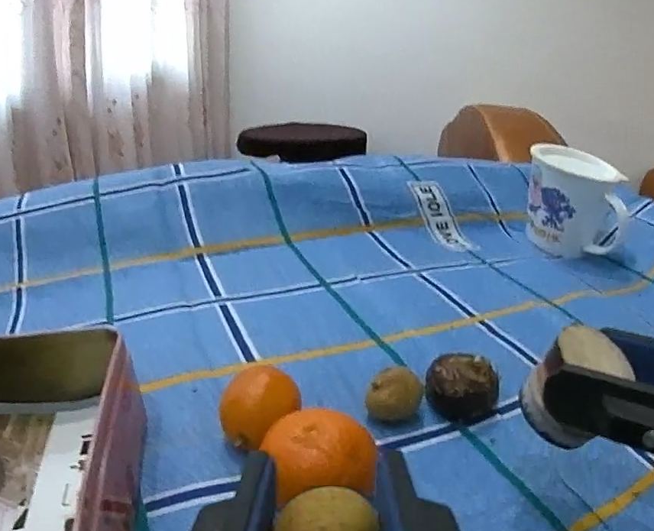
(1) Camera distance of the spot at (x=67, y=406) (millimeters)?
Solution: 211 mm
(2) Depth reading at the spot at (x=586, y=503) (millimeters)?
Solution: 164 mm
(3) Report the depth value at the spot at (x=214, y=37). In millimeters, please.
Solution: 2186 mm
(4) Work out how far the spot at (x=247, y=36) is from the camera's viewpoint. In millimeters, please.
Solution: 2384 mm
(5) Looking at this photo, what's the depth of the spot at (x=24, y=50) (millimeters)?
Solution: 1056 mm
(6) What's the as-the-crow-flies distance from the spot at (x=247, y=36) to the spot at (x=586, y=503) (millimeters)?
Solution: 2687 mm
